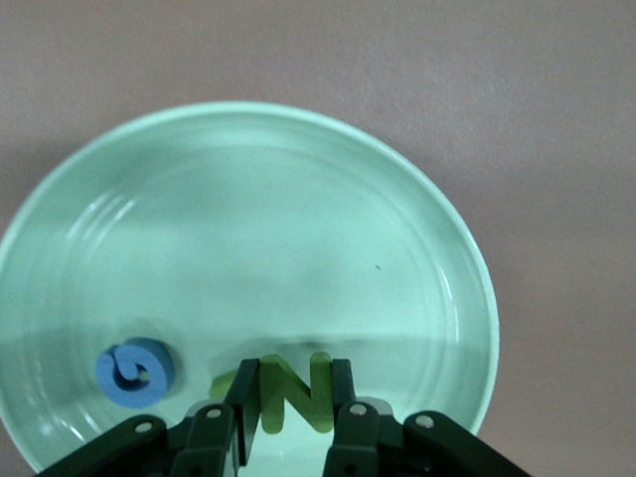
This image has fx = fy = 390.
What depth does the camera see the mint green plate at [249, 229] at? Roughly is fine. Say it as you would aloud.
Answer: sixteen centimetres
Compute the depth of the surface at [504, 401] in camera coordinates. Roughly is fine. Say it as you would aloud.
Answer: nineteen centimetres
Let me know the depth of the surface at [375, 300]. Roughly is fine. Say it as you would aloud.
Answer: seventeen centimetres
